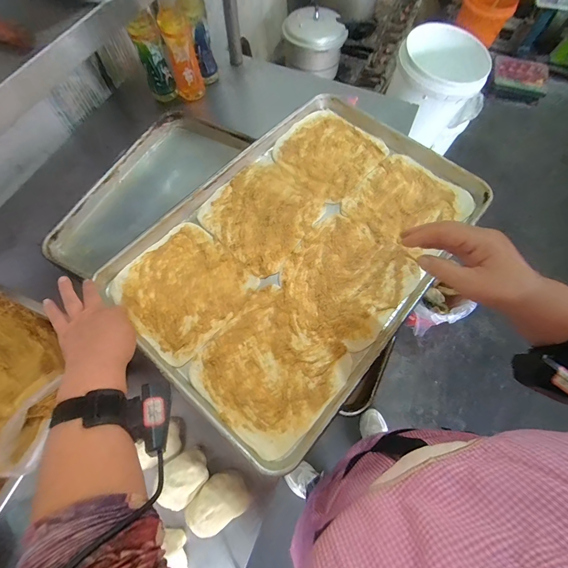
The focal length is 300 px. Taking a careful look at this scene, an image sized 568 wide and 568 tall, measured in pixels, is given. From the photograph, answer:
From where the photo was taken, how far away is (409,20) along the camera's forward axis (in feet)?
5.54

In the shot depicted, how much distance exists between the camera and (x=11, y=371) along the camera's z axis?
448mm

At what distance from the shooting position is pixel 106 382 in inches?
11.99

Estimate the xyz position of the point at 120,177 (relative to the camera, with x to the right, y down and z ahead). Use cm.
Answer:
(-32.3, -21.0, 59.6)

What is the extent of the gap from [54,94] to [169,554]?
0.96 m

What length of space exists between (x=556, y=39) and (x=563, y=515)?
7.733 ft

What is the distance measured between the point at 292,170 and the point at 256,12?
1281mm

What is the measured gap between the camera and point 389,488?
0.27 m

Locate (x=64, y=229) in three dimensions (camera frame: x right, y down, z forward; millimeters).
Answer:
(-392, -96, 538)

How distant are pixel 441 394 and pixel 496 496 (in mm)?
1255

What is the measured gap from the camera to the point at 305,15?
122.6 centimetres

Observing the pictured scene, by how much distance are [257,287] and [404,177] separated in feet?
1.16

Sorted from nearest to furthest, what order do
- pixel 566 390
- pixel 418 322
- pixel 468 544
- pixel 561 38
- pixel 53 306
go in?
pixel 468 544 → pixel 566 390 → pixel 53 306 → pixel 418 322 → pixel 561 38

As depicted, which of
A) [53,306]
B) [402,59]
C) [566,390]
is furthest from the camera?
[402,59]

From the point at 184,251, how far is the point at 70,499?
13.84 inches

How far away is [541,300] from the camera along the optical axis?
28.7 cm

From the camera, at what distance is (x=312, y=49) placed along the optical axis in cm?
130.3

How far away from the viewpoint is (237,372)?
1.406 ft

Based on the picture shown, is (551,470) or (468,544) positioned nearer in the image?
(468,544)

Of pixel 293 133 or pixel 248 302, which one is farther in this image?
pixel 293 133

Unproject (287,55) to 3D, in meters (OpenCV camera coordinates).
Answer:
(0.016, -1.082, 1.429)

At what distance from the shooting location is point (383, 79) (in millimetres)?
1551
